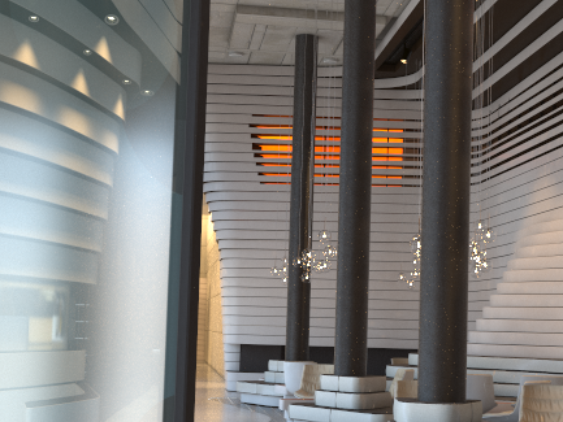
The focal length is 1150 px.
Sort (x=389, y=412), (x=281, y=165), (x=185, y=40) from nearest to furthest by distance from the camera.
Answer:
(x=185, y=40) < (x=389, y=412) < (x=281, y=165)

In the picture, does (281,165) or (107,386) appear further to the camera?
(281,165)

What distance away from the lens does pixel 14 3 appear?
1.81m

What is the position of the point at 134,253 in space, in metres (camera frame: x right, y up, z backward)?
(-0.24, -0.07, -1.92)

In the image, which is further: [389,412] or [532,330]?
[532,330]

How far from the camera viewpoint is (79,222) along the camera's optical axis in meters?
1.85

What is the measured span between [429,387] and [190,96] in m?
6.84

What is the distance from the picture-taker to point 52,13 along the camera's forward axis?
1.84 m

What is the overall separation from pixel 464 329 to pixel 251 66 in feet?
44.7

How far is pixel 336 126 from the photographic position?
21683 mm

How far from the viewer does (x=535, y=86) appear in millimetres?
18011

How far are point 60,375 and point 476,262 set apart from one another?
11045mm

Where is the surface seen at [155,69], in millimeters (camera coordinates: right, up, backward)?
(-213, 240, -1976)

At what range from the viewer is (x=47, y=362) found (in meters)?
1.80

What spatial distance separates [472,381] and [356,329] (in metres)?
1.49

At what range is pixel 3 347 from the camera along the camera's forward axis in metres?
1.76

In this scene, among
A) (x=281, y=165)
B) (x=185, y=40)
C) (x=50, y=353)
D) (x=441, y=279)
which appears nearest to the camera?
(x=50, y=353)

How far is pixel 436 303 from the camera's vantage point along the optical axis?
861 cm

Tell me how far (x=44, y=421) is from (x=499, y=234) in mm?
17771

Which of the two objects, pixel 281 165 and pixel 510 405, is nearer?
pixel 510 405

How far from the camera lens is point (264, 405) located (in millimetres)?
17989

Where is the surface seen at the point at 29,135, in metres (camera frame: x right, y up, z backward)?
(-0.39, 0.12, -1.81)

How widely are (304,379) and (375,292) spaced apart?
20.9 feet
